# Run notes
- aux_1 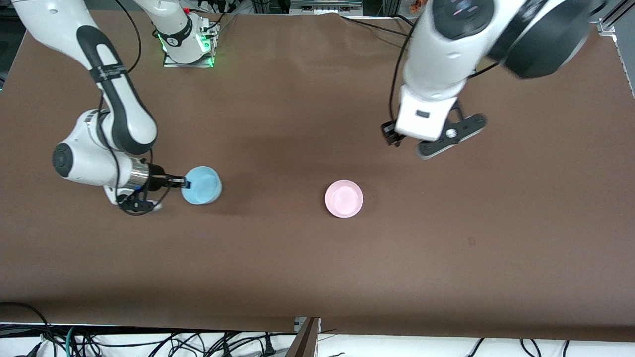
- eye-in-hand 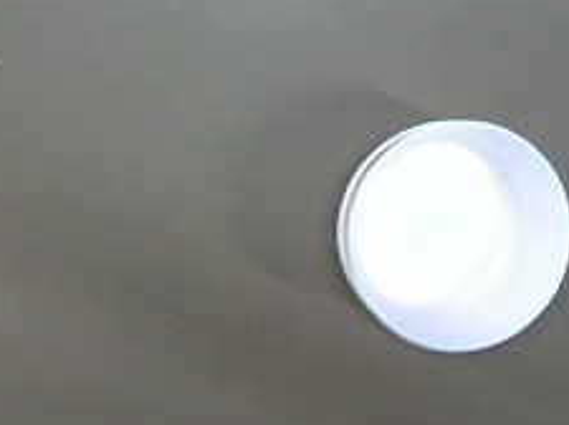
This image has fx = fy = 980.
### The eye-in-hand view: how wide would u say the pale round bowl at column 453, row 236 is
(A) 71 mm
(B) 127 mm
B

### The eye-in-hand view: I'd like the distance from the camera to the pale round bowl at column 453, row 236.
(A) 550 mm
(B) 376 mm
A

